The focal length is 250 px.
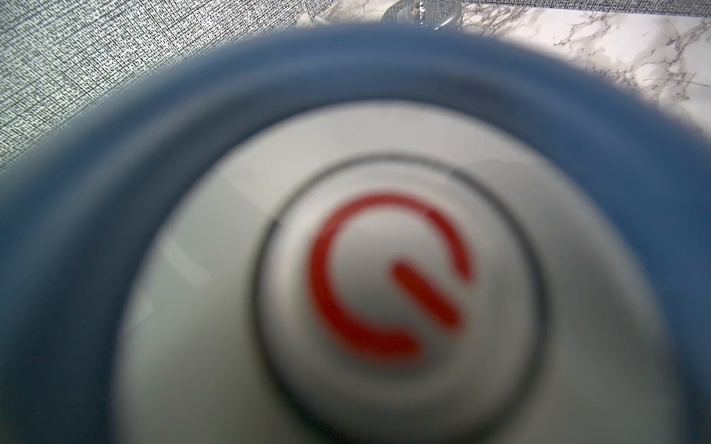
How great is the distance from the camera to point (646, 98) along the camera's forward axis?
0.897 feet

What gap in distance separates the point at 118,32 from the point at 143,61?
0.041 m

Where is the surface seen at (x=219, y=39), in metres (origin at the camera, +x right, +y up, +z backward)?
(-0.288, 0.351, -0.498)

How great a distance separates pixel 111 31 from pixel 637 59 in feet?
2.409

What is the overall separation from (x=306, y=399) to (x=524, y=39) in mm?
490

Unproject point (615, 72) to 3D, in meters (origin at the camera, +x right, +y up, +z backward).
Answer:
(0.304, 0.175, -0.299)

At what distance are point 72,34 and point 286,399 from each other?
580 millimetres

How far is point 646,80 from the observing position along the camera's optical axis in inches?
11.20

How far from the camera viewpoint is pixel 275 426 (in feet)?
0.217

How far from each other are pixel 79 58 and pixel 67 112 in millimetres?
77

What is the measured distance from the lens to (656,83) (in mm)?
280

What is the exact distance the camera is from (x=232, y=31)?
0.509 meters

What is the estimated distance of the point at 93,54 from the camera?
0.381 meters

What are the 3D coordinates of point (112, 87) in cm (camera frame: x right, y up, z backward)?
(-41.1, 21.4, -40.6)

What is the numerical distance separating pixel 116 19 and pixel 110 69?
2.70 inches

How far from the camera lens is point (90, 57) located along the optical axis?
1.245 ft

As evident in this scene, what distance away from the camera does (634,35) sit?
321mm

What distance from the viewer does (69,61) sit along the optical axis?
14.45 inches
